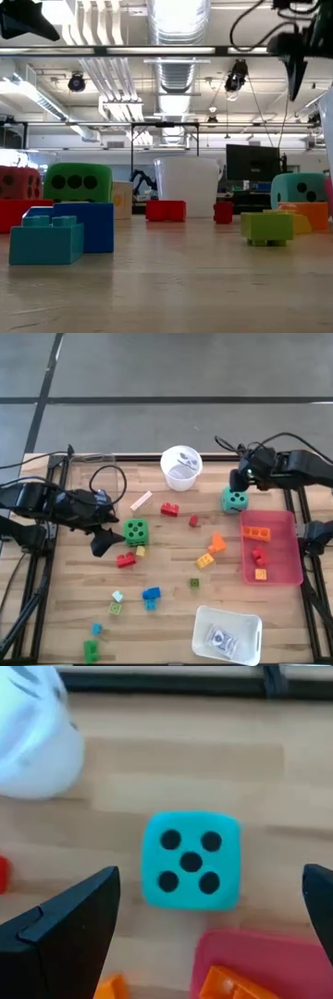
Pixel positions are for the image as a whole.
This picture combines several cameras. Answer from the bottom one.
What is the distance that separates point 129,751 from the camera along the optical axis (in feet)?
1.137

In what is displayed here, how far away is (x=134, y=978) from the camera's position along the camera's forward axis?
0.310 meters

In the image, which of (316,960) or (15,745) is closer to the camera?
(316,960)

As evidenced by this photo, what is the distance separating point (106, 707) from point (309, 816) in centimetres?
26.1

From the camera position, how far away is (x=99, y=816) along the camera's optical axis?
34.2 cm

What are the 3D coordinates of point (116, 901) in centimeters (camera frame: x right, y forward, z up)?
(-1.7, 10.2, -2.3)

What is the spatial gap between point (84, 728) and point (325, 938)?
343 millimetres

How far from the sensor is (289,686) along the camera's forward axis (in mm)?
311

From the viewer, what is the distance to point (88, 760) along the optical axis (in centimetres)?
35.3

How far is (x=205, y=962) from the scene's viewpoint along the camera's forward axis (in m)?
0.299

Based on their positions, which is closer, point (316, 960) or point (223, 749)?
point (316, 960)

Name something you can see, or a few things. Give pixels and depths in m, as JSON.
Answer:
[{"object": "teal die", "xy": [190, 862], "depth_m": 0.239}]

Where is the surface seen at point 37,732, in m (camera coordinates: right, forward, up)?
(-0.100, 0.243, 0.079)

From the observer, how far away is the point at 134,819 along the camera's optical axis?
334mm

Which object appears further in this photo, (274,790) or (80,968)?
(274,790)

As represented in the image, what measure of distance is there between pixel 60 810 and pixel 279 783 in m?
0.245

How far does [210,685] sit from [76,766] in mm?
173

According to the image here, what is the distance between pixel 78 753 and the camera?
1.086 feet
